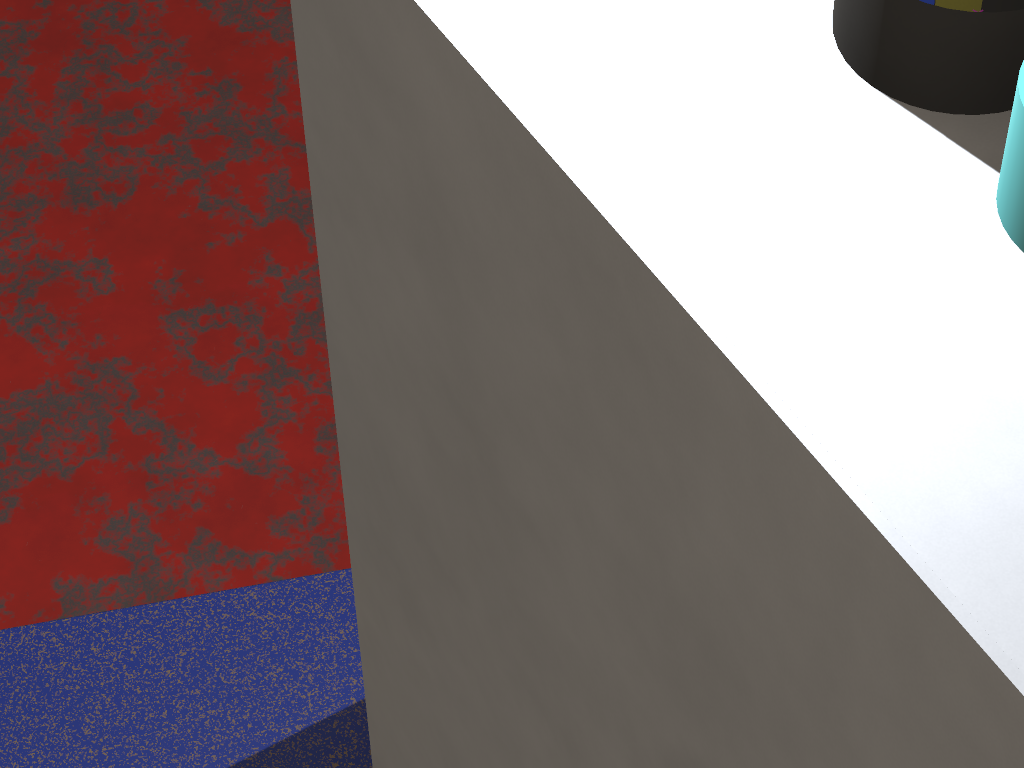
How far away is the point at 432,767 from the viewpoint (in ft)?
3.808

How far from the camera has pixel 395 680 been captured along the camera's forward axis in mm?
1154

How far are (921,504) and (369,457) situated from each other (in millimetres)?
423

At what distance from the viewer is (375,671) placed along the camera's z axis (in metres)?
1.181

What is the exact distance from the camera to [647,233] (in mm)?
709

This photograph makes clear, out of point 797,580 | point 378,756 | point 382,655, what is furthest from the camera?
point 378,756

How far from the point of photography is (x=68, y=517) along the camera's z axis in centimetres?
220.6

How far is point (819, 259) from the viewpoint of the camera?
0.702 meters

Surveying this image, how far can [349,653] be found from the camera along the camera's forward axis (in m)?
1.333

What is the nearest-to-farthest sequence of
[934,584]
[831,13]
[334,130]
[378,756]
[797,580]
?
[934,584], [797,580], [831,13], [334,130], [378,756]

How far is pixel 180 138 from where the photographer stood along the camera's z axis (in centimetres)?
251.2

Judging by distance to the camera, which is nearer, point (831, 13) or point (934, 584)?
point (934, 584)

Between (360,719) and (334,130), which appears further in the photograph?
(360,719)

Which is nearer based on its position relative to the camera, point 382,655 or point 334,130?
point 334,130

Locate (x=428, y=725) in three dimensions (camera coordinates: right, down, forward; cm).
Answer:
(-3.8, 15.5, 113.5)

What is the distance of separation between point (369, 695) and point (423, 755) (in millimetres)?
58

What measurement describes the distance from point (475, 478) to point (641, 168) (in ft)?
0.734

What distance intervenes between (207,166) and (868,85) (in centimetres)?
179.0

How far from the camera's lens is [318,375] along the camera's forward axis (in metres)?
2.308

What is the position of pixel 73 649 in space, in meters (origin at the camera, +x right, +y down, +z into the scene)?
(-0.234, 0.142, 1.337)

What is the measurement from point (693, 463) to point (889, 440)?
0.086 meters

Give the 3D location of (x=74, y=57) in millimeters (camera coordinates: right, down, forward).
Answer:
(-453, -338, 2591)

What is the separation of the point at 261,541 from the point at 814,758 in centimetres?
147.6
